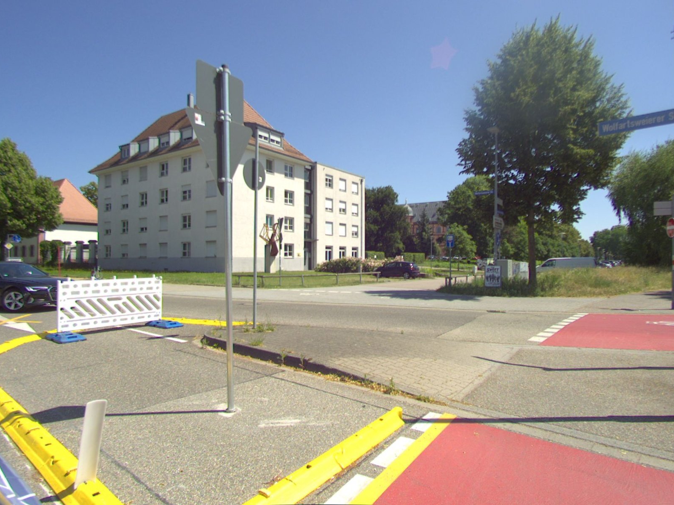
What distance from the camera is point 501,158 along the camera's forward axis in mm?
17901

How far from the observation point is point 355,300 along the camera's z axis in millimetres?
15713

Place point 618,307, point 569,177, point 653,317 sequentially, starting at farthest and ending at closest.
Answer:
point 569,177, point 618,307, point 653,317

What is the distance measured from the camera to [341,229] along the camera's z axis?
168 ft

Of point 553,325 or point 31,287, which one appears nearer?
point 553,325

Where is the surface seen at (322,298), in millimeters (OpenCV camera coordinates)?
(-606, 1746, 16585)

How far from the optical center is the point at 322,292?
19.1 meters

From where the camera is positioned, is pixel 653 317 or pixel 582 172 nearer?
pixel 653 317

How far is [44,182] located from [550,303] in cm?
3793

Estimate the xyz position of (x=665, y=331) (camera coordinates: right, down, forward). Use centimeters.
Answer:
(662, 155, 867)

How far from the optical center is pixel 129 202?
45.8 meters

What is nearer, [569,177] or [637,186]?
[569,177]

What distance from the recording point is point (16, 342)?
24.1 ft

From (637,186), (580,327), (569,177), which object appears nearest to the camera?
(580,327)

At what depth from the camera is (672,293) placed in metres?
17.6

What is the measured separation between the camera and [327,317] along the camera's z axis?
1046 centimetres

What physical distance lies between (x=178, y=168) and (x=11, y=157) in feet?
43.2

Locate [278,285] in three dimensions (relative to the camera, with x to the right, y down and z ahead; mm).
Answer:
(-3191, 1730, 22651)

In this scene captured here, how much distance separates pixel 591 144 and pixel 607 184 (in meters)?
1.84

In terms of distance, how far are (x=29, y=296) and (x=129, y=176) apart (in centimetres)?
3858

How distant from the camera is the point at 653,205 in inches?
1281

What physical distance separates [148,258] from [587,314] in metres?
41.4

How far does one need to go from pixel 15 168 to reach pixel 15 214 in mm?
3856
